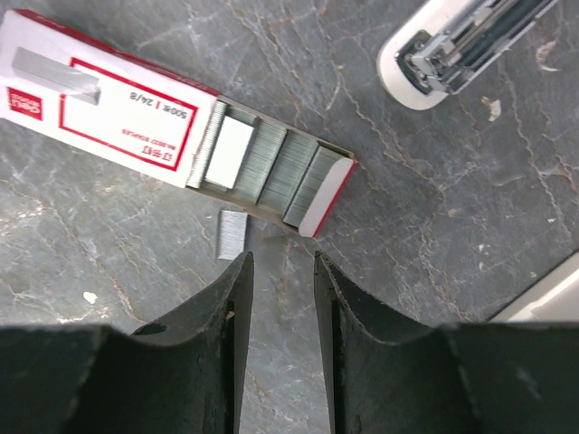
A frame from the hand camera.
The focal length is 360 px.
### Between point (408,305) and point (366,69), how far is it, in millimeters? A rough figure will do. Answer in JSON.
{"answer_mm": 117}

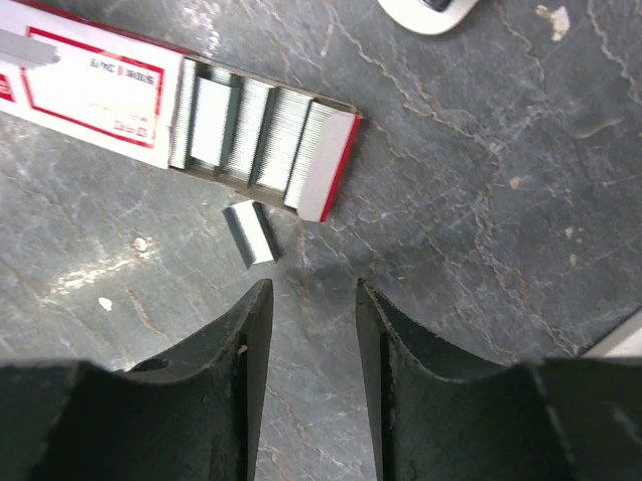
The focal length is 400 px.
### Between point (47,416) and point (469,296), how far is it, in millimeters? A rough figure will do. Answer in JSON.
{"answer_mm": 141}

